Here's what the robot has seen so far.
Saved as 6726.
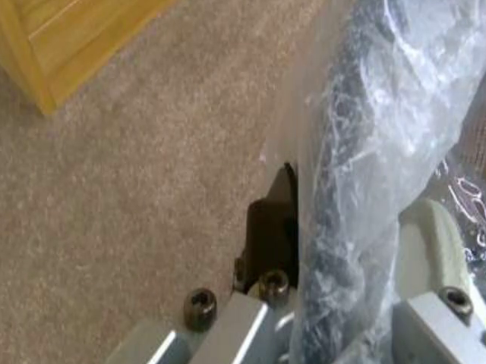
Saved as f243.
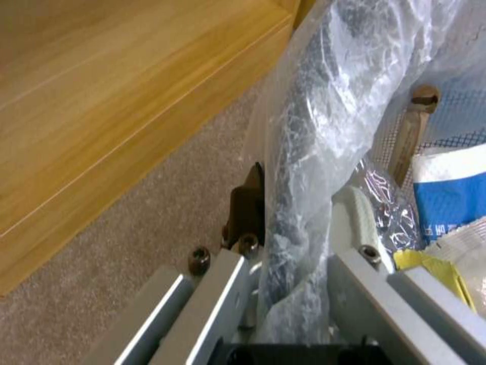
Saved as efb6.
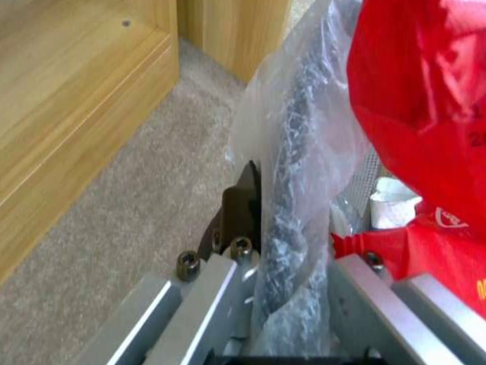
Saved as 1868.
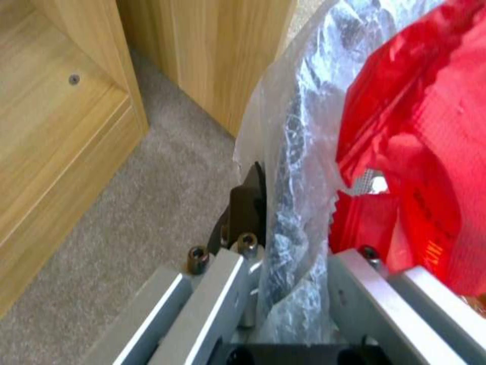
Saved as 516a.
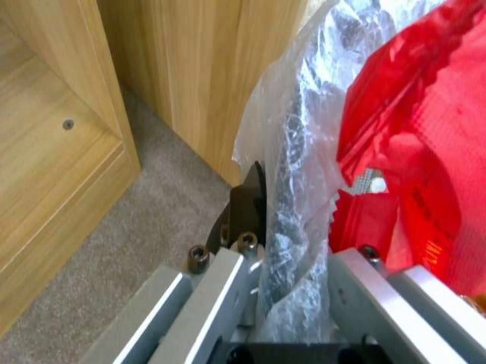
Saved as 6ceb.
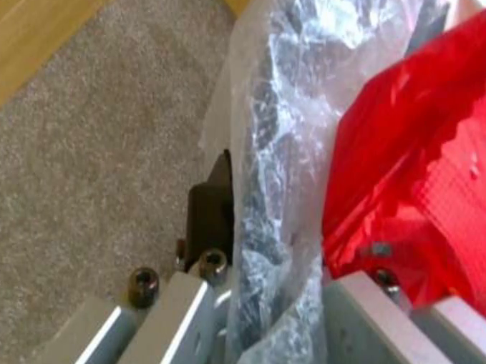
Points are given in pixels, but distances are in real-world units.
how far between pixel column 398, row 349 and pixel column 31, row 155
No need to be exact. 13 inches
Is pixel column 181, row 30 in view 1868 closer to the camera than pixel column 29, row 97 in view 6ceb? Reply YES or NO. NO
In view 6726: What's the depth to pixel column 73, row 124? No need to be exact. 18 inches
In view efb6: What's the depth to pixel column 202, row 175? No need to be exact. 18 inches
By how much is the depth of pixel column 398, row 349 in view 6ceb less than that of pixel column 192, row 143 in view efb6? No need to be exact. 16 inches
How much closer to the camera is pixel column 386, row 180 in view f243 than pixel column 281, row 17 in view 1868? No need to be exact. 3 inches
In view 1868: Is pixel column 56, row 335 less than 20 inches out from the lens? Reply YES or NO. YES
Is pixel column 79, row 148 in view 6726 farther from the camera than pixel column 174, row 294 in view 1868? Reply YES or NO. YES
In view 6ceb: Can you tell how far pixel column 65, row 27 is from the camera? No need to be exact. 12 inches
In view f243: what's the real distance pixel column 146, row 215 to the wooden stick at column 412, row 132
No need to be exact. 14 inches
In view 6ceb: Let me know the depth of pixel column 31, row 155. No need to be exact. 12 inches
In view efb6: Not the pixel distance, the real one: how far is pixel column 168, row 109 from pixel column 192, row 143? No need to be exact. 3 inches
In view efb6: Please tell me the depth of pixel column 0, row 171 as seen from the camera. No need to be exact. 12 inches
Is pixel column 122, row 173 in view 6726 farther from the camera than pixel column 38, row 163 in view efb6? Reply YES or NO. YES
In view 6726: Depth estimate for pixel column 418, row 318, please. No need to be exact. 3 inches
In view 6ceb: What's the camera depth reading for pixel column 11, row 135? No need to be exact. 12 inches
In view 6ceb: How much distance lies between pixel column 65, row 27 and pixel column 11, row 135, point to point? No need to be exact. 4 inches
